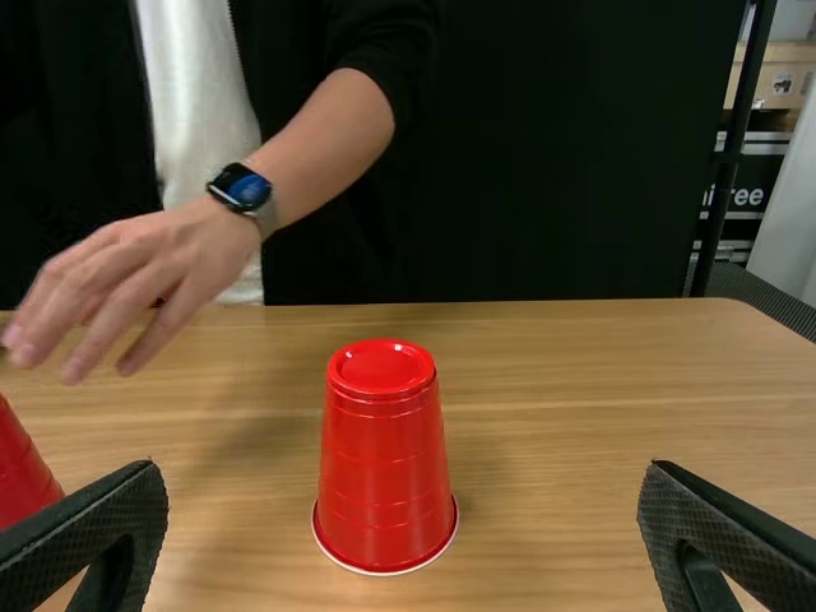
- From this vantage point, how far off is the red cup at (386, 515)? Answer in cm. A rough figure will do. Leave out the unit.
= 28
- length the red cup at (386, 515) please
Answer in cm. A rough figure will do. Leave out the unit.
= 14
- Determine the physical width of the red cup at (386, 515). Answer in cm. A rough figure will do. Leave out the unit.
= 7
